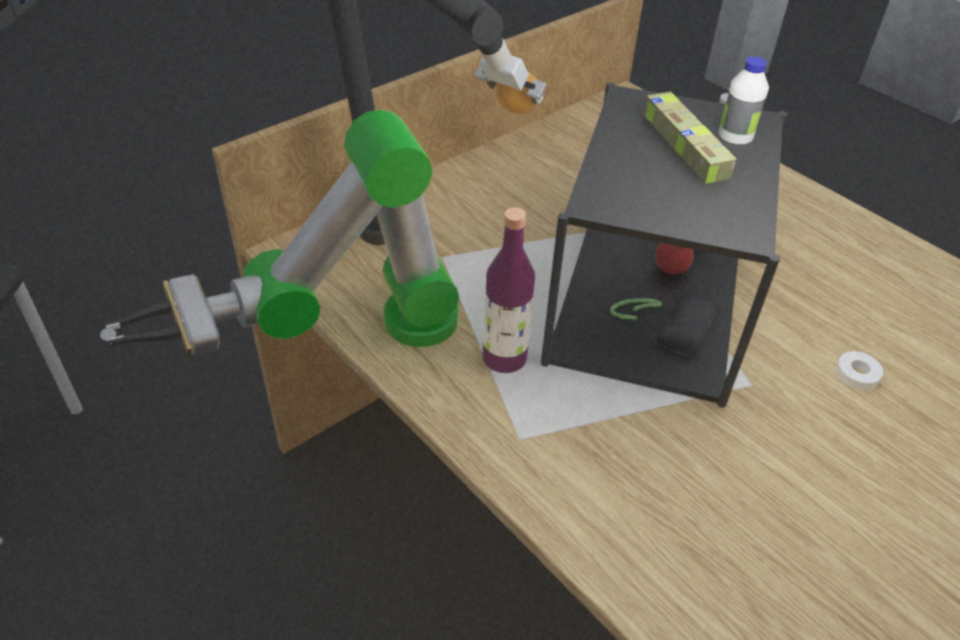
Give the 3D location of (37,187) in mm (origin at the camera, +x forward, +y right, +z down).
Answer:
(2775, -1462, -438)

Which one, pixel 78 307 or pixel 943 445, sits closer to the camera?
pixel 943 445

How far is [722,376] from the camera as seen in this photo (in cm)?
138.4

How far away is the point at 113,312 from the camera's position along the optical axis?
7.774ft

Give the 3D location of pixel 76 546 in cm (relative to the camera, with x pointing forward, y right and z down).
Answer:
(184.7, -88.7, 49.8)

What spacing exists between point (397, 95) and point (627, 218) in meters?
0.649

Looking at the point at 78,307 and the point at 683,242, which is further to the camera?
the point at 78,307

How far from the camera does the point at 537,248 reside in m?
1.627

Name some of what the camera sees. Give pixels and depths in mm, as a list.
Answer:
- box [689,137]: 1284 mm

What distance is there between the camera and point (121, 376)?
2.201m

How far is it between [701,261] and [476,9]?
629 mm

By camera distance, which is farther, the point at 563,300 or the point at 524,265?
the point at 563,300

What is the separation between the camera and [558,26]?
72.21 inches

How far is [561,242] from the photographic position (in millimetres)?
1219

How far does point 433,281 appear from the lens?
4.422ft

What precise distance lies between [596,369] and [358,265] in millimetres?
498

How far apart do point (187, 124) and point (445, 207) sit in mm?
1755

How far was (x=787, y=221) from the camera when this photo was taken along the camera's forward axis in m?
1.718
